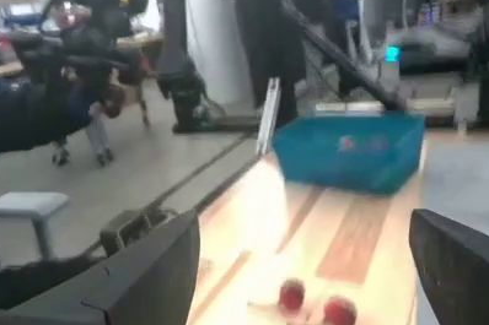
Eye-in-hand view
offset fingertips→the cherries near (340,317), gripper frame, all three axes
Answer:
I can touch the cherries near (340,317) with my fingertips by moving 0.044 m right, 0.161 m down and 0.140 m forward.
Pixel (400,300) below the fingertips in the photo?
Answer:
Yes.
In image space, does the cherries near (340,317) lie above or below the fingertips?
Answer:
The cherries near (340,317) appears below the fingertips in the image.
